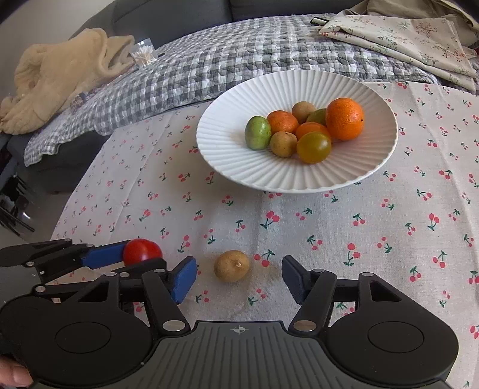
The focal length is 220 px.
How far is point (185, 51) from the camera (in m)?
0.438
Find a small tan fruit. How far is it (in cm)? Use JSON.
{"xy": [232, 265], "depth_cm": 16.7}
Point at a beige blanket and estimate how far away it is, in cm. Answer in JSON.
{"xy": [78, 56], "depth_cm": 67.1}
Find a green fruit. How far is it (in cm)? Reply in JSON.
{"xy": [258, 129], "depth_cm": 21.2}
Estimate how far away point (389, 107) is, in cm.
18.3
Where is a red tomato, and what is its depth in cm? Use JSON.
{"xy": [138, 250], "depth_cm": 18.1}
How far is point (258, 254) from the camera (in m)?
0.186
